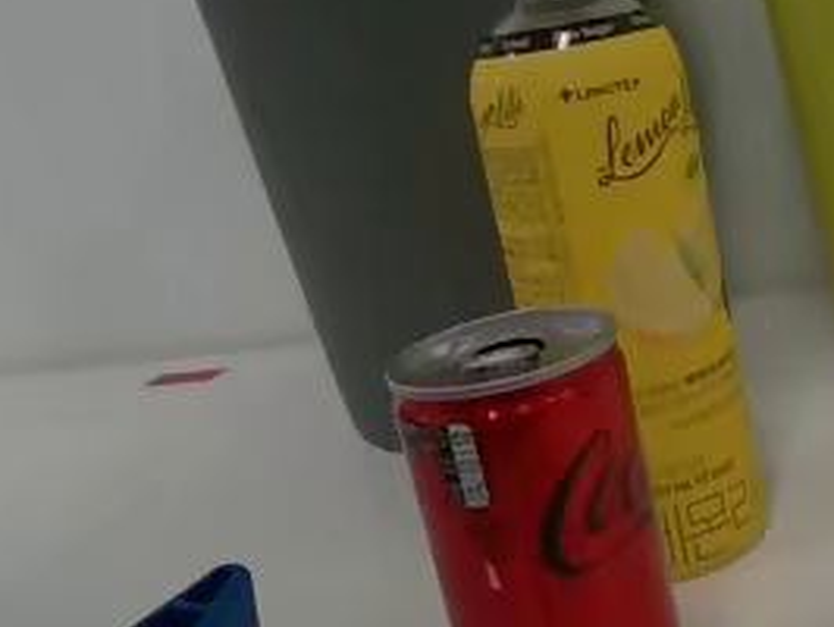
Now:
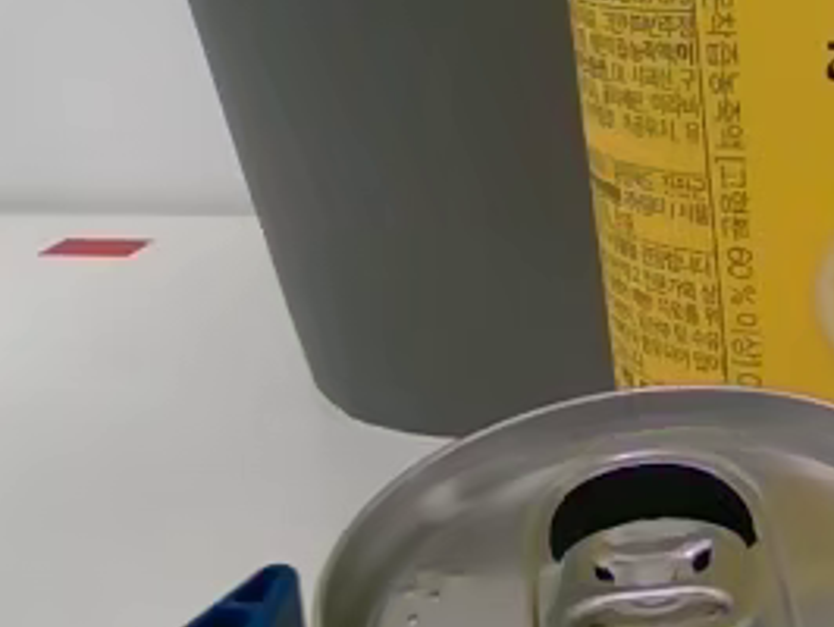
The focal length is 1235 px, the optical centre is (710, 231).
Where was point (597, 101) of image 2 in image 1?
[500, 210]
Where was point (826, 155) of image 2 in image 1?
[603, 220]
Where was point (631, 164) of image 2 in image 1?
[518, 238]
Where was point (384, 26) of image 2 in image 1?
[390, 188]
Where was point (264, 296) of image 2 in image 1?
[314, 393]
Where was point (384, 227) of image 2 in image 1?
[397, 315]
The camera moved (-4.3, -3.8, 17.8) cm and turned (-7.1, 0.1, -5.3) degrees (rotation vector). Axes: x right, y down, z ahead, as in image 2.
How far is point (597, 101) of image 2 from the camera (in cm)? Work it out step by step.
In image 1: (500, 210)
Lens distortion: small
With the camera's turn undone = (500, 210) rotated by (7.1, -0.1, 5.3) degrees = (505, 36)
Disparity in x = 505 − 597 = -92 px
Pixels from centre = 505 − 710 = -205 px
Depth = (focal length × move right − pixels from centre × move ahead) / disparity = (1235 × (-4.3) − (-205) × 17.8) / (-92) = (-5310.5 − (-3649)) / (-92) = -1661.5 / (-92) = 18.1 cm
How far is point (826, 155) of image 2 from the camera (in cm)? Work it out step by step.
In image 1: (603, 220)
Lens distortion: small
With the camera's turn undone = (603, 220) rotated by (7.1, -0.1, 5.3) degrees = (608, 56)
Disparity in x = 608 − 826 = -218 px
Pixels from centre = 608 − 710 = -102 px
Depth = (focal length × move right − pixels from centre × move ahead) / disparity = (1235 × (-4.3) − (-102) × 17.8) / (-218) = (-5310.5 − (-1815.6)) / (-218) = -3494.9 / (-218) = 16.0 cm
